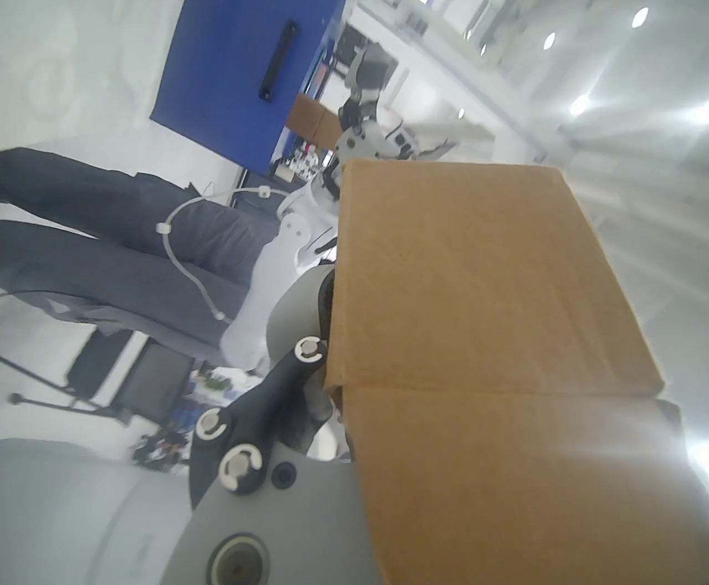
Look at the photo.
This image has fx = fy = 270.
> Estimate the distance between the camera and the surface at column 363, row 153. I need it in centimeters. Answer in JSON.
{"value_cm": 31}
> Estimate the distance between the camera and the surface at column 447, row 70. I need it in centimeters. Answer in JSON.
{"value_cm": 532}
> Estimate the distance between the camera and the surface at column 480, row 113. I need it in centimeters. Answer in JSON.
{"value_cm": 553}
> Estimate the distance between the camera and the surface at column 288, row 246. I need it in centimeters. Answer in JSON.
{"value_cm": 40}
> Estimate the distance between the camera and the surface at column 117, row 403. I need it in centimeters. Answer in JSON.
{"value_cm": 124}
